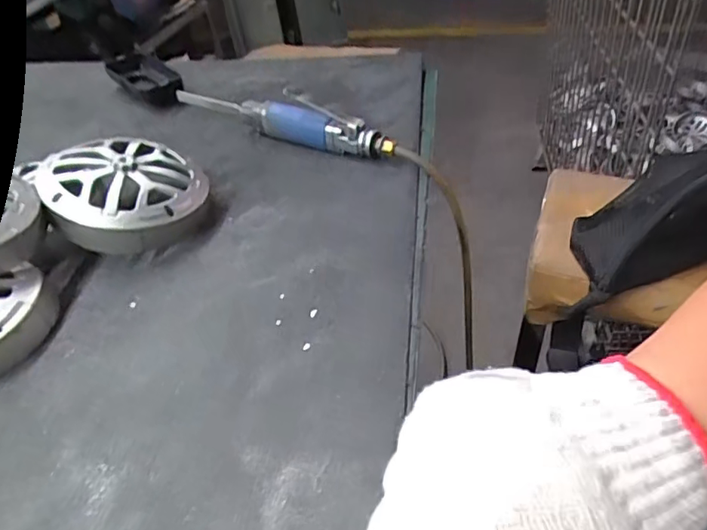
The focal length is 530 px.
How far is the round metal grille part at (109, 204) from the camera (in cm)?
42.8
